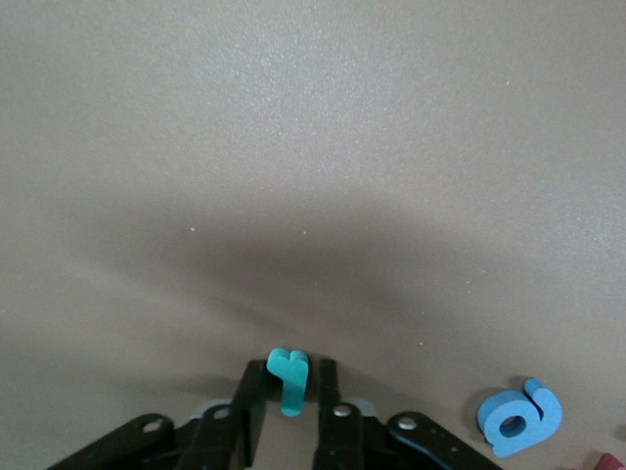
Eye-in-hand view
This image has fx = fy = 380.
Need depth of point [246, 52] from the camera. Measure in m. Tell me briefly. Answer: 0.133 meters.
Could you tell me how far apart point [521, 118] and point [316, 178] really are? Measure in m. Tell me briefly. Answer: Just about 0.080 meters.
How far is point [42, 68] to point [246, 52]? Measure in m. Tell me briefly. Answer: Roughly 0.072 meters in a straight line.
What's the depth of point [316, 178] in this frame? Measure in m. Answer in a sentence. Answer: I'd estimate 0.142 meters.
